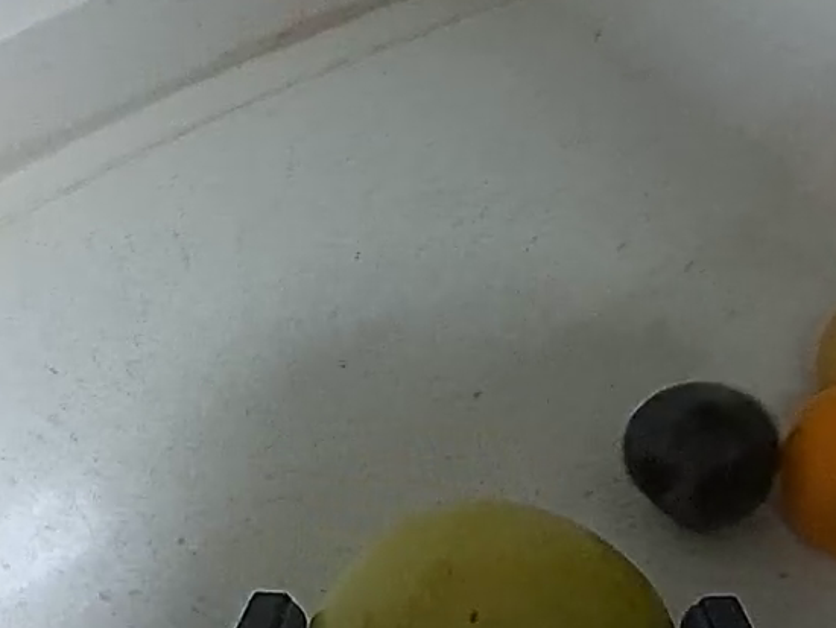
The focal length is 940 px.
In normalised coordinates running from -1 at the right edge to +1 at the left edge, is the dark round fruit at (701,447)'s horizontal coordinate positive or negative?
Negative

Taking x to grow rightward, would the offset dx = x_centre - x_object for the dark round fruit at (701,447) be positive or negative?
Negative

